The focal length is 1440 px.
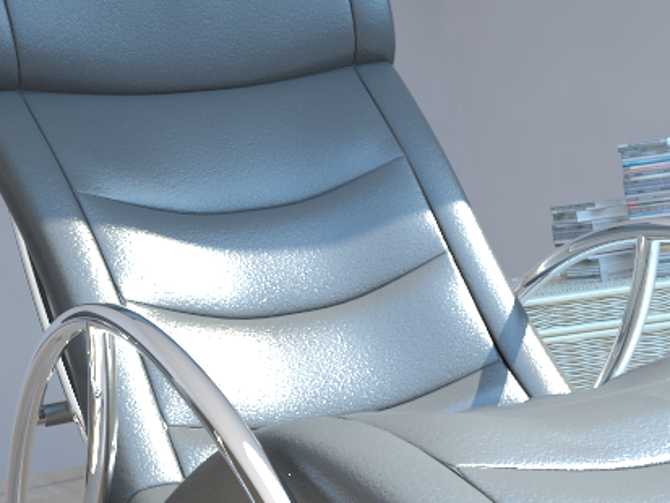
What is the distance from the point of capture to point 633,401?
1359mm

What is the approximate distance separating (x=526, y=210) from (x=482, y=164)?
315 millimetres

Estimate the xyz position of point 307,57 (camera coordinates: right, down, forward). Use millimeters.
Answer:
(-43, -322, 2450)

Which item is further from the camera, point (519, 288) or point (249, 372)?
point (519, 288)

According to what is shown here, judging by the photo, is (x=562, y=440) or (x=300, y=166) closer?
(x=562, y=440)

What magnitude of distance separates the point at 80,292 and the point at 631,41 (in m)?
2.70

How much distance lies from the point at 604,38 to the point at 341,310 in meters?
2.52

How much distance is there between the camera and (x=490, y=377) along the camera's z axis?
2.10 meters

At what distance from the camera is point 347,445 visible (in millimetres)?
1212

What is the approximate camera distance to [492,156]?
5.13 m

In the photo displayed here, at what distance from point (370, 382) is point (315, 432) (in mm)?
821

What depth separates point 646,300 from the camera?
197cm

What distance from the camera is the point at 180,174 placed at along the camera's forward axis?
7.35 ft

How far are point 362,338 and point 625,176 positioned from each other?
115 centimetres

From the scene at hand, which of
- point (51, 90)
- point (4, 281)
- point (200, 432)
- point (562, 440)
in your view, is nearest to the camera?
point (562, 440)

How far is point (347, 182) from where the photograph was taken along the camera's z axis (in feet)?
7.57

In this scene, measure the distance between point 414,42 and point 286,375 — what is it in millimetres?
3355

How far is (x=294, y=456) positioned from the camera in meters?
1.25

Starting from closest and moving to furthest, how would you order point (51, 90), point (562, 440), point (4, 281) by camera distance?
point (562, 440) < point (51, 90) < point (4, 281)

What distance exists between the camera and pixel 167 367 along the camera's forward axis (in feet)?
4.56

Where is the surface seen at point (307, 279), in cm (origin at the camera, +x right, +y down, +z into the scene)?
(-4, 4, 217)

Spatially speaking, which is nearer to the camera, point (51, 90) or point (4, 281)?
point (51, 90)

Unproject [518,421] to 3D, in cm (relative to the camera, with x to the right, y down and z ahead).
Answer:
(17, 15, 129)
